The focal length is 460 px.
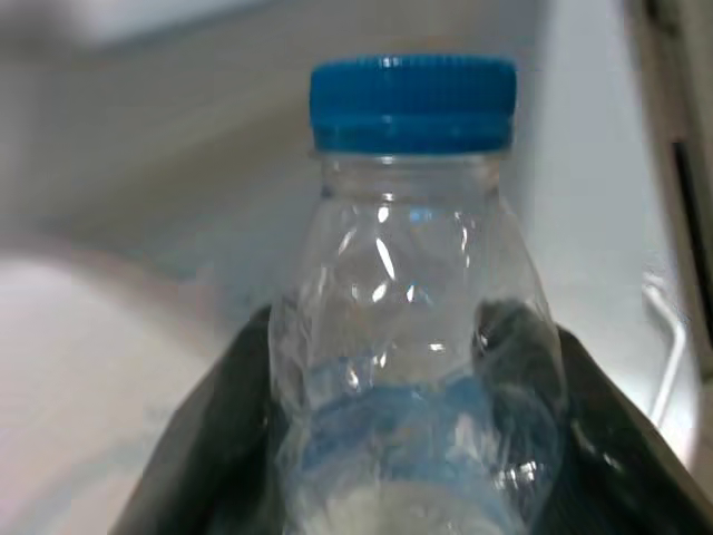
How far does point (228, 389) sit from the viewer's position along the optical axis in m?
0.065

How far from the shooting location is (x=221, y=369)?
0.240ft

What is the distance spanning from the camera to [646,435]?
2.46 inches

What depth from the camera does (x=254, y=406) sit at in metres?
0.065

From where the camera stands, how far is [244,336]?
0.247 ft

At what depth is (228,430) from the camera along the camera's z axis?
0.061 m
